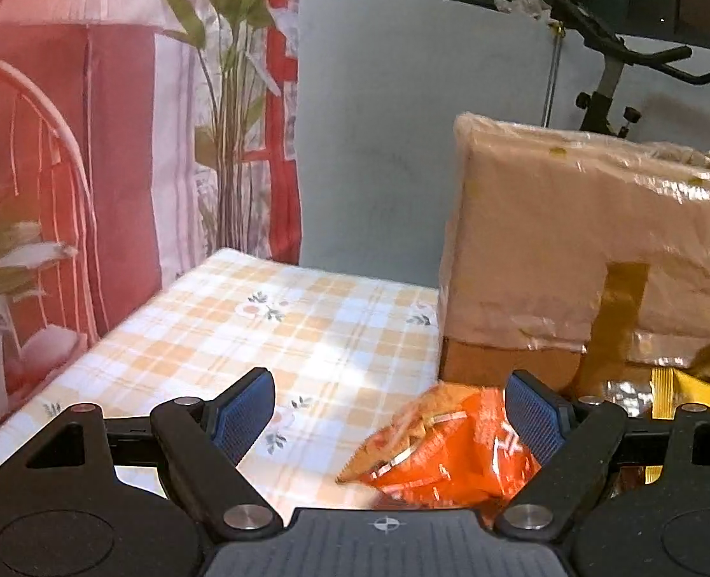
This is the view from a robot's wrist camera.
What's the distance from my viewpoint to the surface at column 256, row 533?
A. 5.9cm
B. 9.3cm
A

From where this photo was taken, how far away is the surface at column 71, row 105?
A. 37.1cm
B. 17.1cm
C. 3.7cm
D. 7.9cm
A

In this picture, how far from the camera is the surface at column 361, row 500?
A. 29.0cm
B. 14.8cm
A

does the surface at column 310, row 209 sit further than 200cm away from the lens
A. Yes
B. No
B

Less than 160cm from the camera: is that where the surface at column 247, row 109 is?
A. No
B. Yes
B

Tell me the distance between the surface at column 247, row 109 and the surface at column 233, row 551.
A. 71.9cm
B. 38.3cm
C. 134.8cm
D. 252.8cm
A

